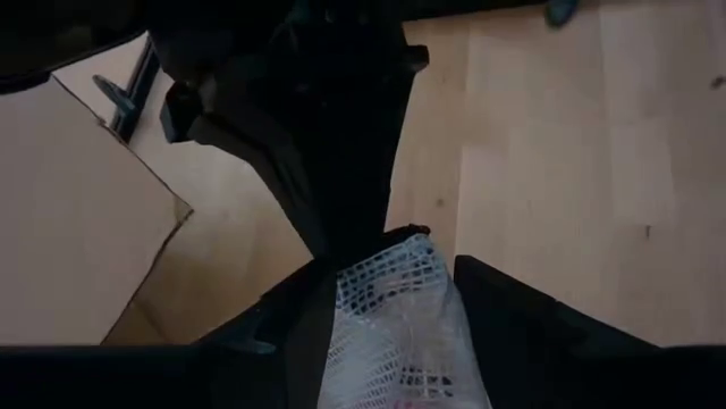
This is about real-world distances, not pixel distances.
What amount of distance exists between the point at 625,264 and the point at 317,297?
0.301 metres

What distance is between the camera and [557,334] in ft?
0.204

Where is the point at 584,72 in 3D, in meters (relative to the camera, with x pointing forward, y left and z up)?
(0.358, -0.215, 0.133)

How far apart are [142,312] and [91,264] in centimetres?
23.2

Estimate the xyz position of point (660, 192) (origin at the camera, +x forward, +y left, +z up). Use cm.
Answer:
(29.9, -24.3, 1.2)

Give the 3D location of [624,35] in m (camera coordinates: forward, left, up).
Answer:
(0.359, -0.255, 0.170)

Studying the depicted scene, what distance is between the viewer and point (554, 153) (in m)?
0.337

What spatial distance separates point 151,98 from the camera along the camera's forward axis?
0.543m

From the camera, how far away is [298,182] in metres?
0.102

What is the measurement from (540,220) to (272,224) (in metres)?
0.268

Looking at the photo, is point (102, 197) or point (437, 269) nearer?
point (437, 269)

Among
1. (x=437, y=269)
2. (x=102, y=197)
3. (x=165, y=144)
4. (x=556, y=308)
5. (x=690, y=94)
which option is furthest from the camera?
(x=165, y=144)

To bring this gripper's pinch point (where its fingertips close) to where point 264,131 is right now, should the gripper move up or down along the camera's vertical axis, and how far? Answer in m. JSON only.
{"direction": "up", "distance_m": 0.040}

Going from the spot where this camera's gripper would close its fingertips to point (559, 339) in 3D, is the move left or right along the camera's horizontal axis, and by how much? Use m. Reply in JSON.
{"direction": "right", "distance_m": 0.022}

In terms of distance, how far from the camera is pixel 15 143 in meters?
0.267

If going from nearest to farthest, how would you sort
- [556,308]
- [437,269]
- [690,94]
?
[556,308], [437,269], [690,94]

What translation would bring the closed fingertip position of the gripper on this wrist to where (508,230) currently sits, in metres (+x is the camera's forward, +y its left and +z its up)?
(0.215, -0.116, -0.001)

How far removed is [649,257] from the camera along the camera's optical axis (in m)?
0.285

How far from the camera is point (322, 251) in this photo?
108mm

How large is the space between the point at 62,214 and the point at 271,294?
0.240m

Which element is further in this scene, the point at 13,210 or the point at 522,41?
the point at 522,41

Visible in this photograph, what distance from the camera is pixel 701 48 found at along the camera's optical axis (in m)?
0.332

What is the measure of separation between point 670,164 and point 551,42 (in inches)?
6.59

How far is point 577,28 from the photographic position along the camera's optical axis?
377 millimetres

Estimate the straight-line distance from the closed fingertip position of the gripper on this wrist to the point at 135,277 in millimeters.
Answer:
167

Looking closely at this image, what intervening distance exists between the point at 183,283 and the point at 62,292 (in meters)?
0.203
